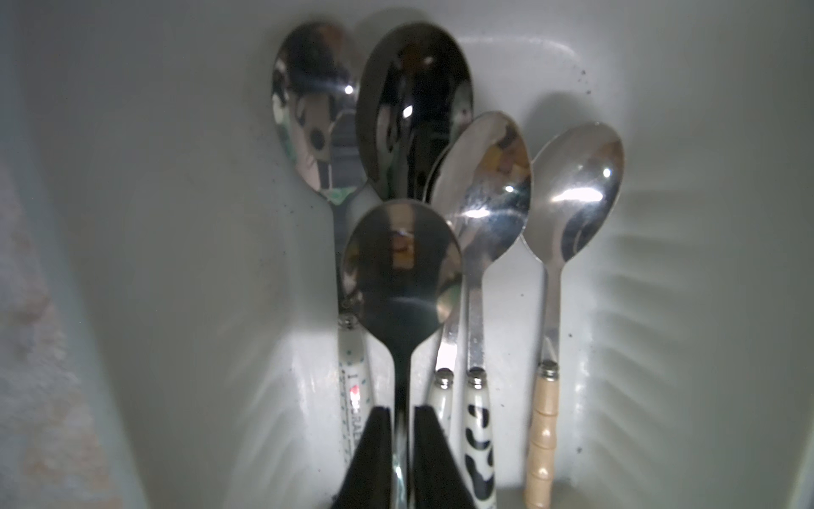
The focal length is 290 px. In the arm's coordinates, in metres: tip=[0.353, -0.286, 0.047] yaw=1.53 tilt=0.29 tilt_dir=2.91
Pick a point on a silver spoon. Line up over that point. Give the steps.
Silver spoon: pixel (581, 161)
Where the gripper would land: (402, 420)
Error right in the image: about 0.063 m
Error up in the image: about 0.080 m
Image right, in the arm's axes = (cos(yaw), sin(yaw)) = (cos(1.53), sin(1.53)) = (0.041, 0.999)
Image up, in the arm's axes = (-sin(yaw), cos(yaw)) = (-0.999, 0.041)
Move = error right * image right + error up * image up = 0.063 * (0.041, 0.999) + 0.080 * (-0.999, 0.041) = (-0.077, 0.066) m
New position = tip + move = (0.353, -0.286) + (-0.077, 0.066) = (0.276, -0.220) m
Distance to move = sqrt((-0.077)^2 + 0.066^2) = 0.101 m
Lined up already (within 0.02 m)? 0.101 >= 0.02, so no
